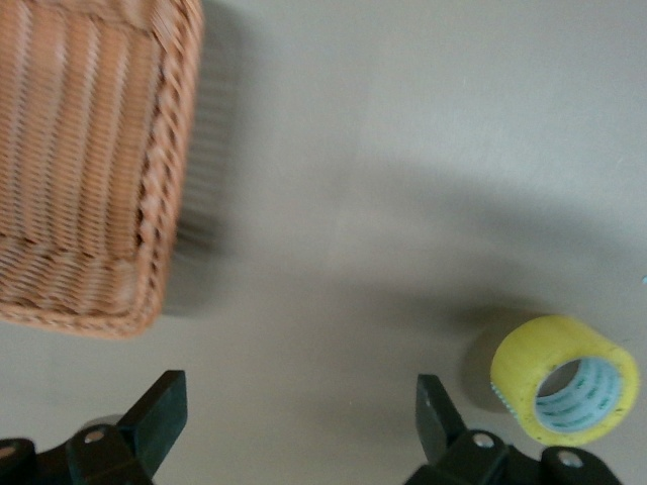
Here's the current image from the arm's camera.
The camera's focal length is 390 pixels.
Question: After exchanging the two side halves of this picture, would the right half contain the tape?
Answer: No.

Question: From the camera's point of view, which way should the gripper move to reach the tape, left or right?
Answer: Right.

